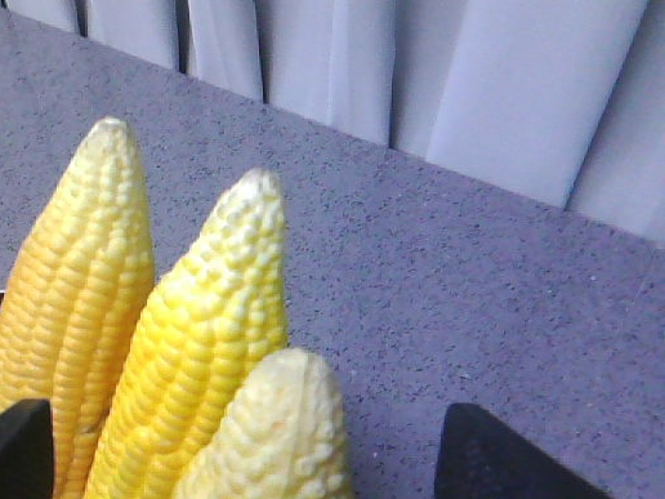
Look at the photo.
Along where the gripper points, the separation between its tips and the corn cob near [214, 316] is 3 cm.
